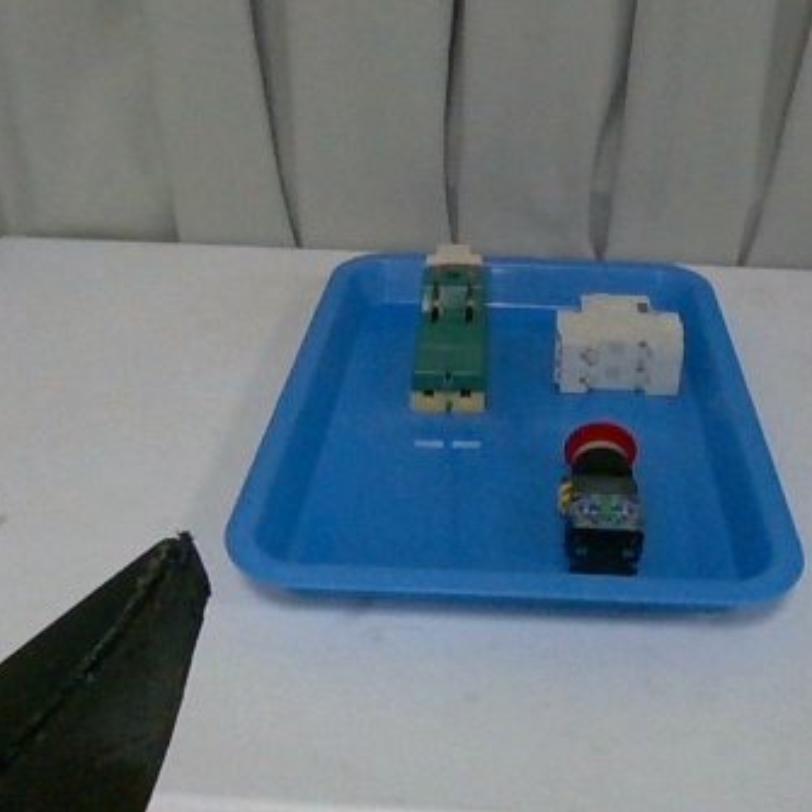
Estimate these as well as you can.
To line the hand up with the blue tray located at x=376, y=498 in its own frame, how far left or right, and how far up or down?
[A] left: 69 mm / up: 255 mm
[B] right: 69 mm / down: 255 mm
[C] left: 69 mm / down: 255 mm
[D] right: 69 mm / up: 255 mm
C

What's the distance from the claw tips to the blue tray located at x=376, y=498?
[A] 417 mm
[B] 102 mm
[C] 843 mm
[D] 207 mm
A

